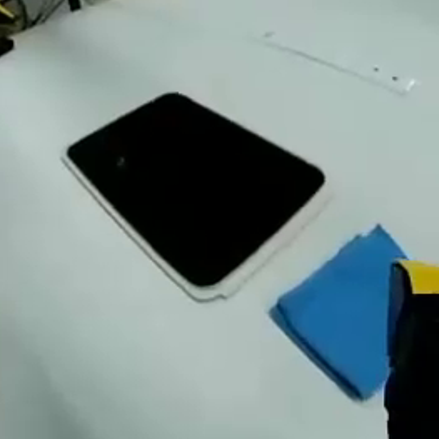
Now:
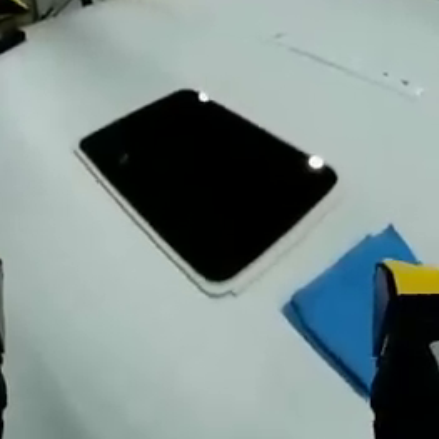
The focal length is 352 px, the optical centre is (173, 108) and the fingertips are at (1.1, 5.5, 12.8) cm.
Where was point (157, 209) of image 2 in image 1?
[145, 215]
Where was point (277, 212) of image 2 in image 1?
[266, 215]
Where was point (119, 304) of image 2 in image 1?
[108, 310]
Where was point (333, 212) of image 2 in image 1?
[322, 213]
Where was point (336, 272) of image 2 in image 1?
[325, 274]
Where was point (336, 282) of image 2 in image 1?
[325, 284]
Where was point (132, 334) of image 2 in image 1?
[122, 340]
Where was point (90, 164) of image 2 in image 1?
[78, 171]
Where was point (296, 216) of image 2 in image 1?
[283, 218]
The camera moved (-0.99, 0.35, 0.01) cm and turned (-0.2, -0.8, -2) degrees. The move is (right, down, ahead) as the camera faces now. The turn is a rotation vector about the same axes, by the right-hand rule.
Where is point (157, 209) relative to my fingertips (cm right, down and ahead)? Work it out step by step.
In image 1: (145, 215)
Lens distortion: too large to triangulate
Depth by eye: about 28.7 cm
Right of the camera: about -1.3 cm
Down from the camera: about 8.5 cm
From the fingertips = (right, down, depth) - fingertips = (-1.3, 8.5, 28.7) - (1.1, 5.5, 12.8) = (-2.4, 3.0, 15.9) cm
Between the fingers? no
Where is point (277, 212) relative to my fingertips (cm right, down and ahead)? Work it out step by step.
In image 1: (266, 215)
Lens distortion: too large to triangulate
Depth by eye: about 26.7 cm
Right of the camera: about 8.4 cm
Down from the camera: about 8.4 cm
From the fingertips = (right, down, depth) - fingertips = (8.4, 8.4, 26.7) - (1.1, 5.5, 12.8) = (7.3, 2.9, 13.9) cm
Between the fingers? no
